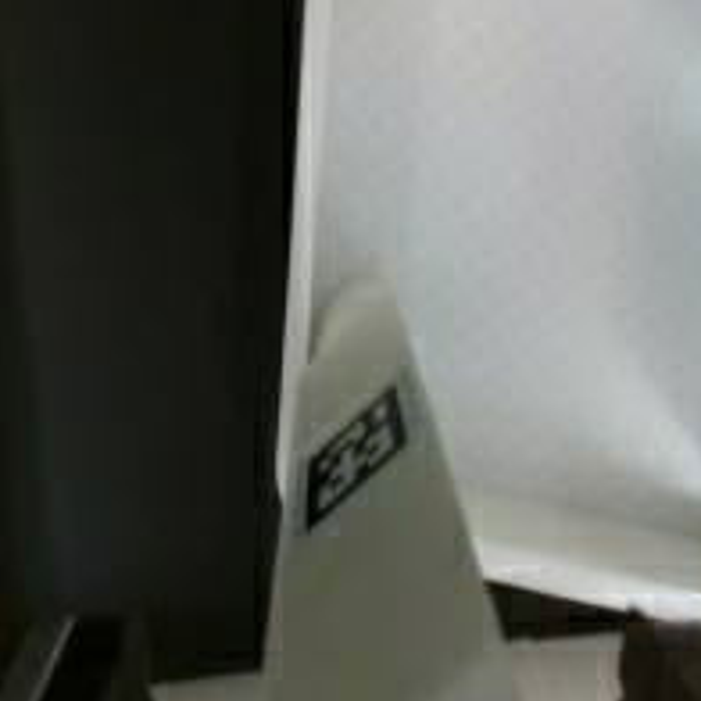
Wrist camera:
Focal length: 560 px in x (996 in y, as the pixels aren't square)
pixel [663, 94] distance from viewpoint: 18 cm
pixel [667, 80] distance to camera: 18 cm
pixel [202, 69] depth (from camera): 17 cm
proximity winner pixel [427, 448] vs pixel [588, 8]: Pixel [427, 448]
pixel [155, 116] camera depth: 18 cm
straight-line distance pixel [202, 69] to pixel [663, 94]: 14 cm
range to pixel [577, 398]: 19 cm
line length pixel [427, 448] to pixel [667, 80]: 13 cm
